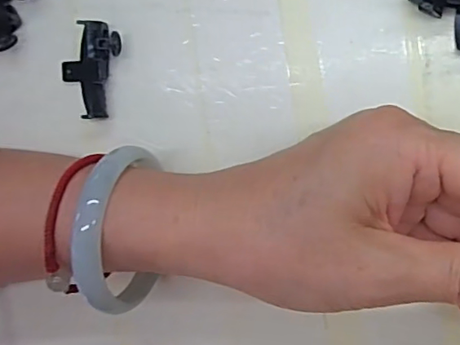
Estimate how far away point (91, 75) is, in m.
0.230
